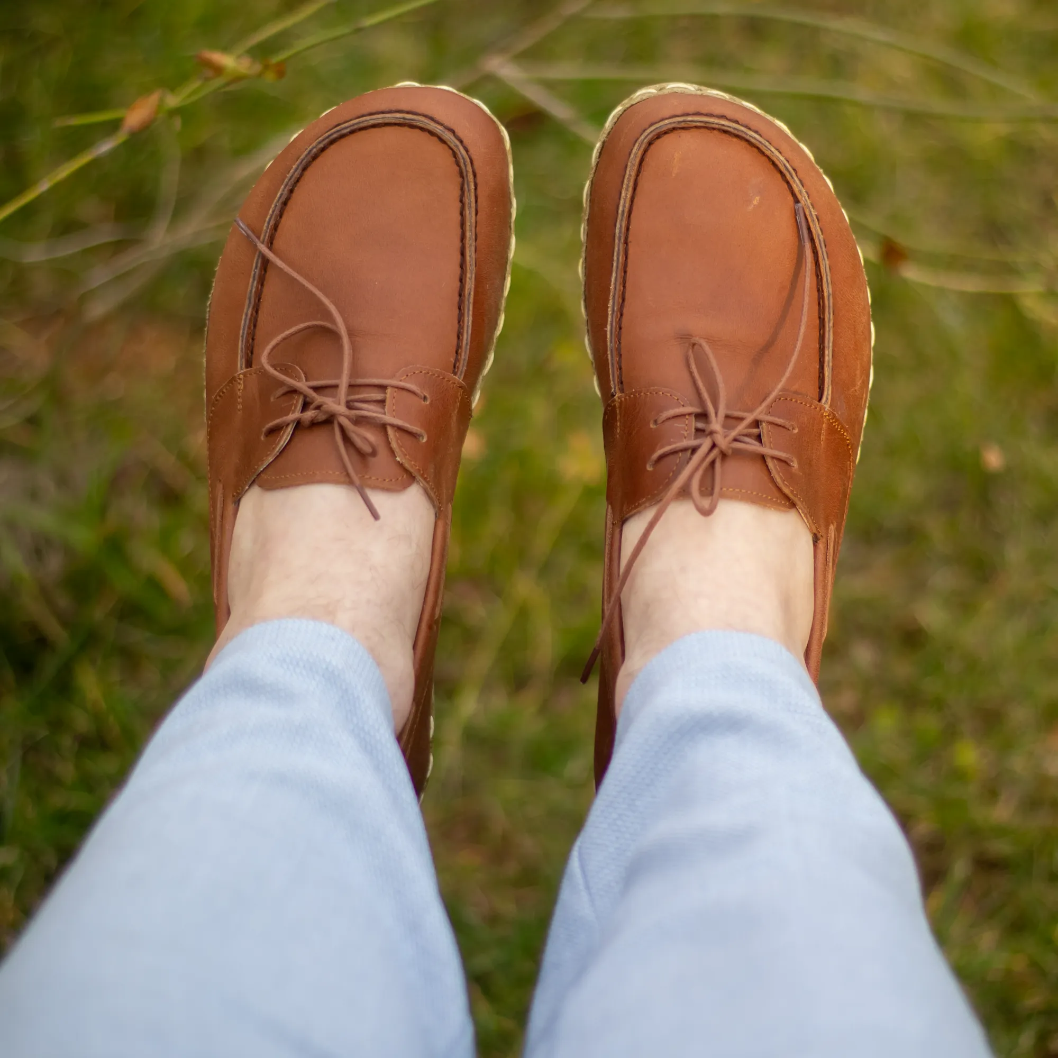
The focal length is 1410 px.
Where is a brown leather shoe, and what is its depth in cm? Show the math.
Position in the image: (364, 322)
Edge pixels: (401, 84), (417, 788)
Span in pixels = sqrt((417 - 401)**2 + (788 - 84)**2) = 704 px
Real span ~ 24.2 cm
Depth = focal length * real span / span in pixels = 1410 * 24.2 / 704 = 48.5 cm
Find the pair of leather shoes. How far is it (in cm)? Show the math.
Position in the image: (428, 322)
Edge pixels: (211, 322), (867, 328)
Span in pixels = sqrt((867 - 211)**2 + (328 - 322)**2) = 656 px
Real span ~ 22.6 cm
Depth = focal length * real span / span in pixels = 1410 * 22.6 / 656 = 48.6 cm
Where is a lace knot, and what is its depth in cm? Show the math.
Position in the image: (340, 401)
Edge pixels: (239, 217), (379, 515)
Span in pixels = sqrt((379 - 239)**2 + (515 - 217)**2) = 329 px
Real span ~ 10.8 cm
Depth = focal length * real span / span in pixels = 1410 * 10.8 / 329 = 46.3 cm
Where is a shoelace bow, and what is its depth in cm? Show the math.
Position in the image: (712, 443)
Edge pixels: (581, 680), (805, 219)
Span in pixels = sqrt((805 - 581)**2 + (680 - 219)**2) = 513 px
Real span ~ 16.8 cm
Depth = focal length * real span / span in pixels = 1410 * 16.8 / 513 = 46.2 cm
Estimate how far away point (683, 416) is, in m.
0.473
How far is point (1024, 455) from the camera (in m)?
0.547
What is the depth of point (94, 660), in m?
0.512
